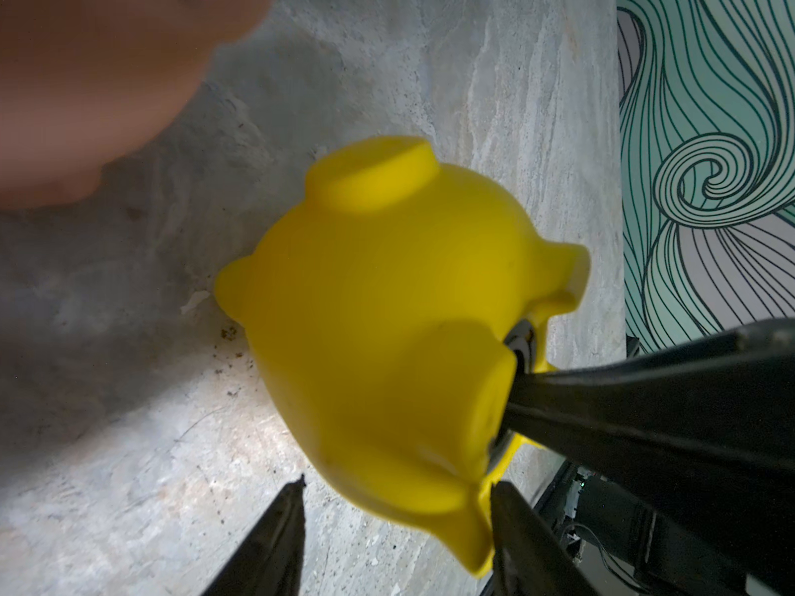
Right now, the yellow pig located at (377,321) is 49 mm from the gripper tips.
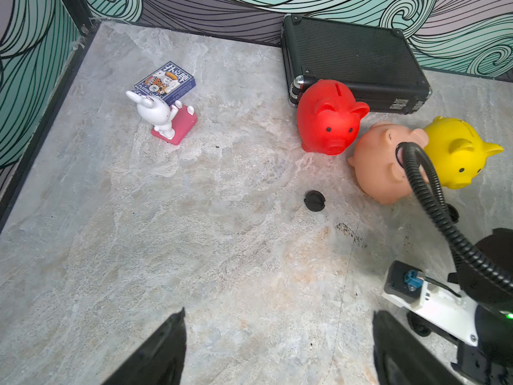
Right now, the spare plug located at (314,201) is 288 mm from the gripper tips.
